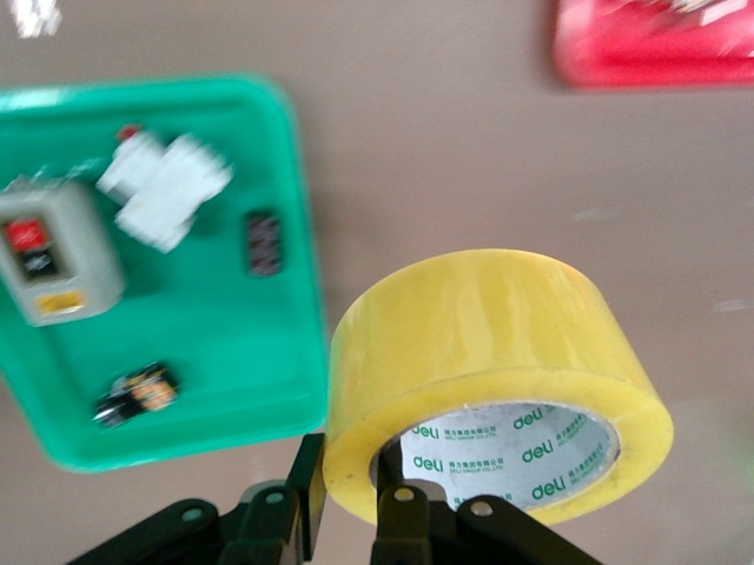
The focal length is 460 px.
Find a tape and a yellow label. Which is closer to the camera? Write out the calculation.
Tape: pixel (485, 358), depth ≈ 11.2 cm
Yellow label: pixel (64, 303), depth ≈ 33.8 cm
Depths: 11.2 < 33.8
Closer to the camera: tape
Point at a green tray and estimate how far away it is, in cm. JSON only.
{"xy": [239, 336], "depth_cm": 43.4}
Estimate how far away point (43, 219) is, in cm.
31.2
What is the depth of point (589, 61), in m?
0.369
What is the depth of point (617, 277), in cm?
48.9
